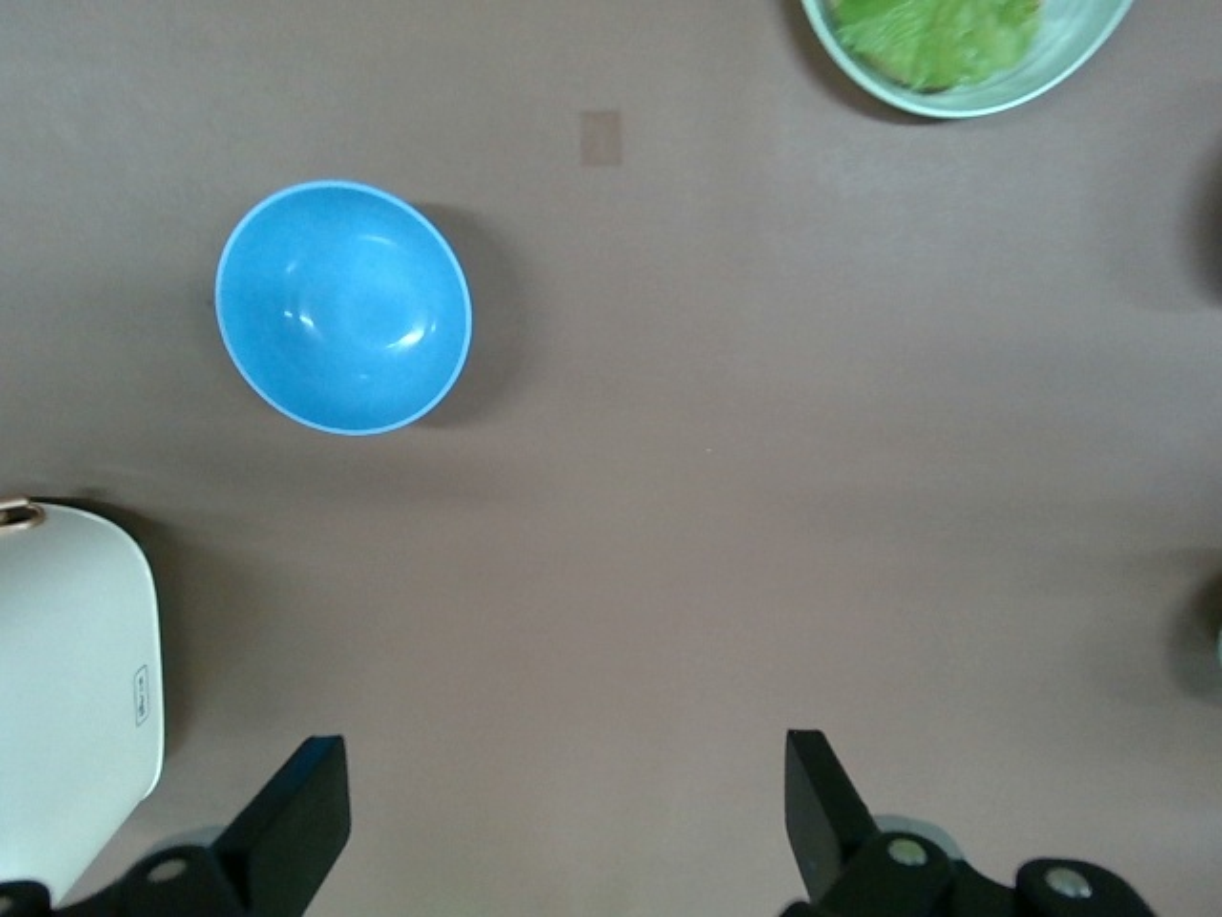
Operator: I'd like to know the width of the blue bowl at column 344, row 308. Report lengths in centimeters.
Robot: approximately 13.3cm
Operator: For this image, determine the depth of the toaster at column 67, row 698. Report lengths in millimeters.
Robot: approximately 402mm
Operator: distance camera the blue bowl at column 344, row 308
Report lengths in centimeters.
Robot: approximately 43.6cm
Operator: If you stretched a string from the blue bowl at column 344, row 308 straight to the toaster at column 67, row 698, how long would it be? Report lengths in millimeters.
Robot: approximately 263mm
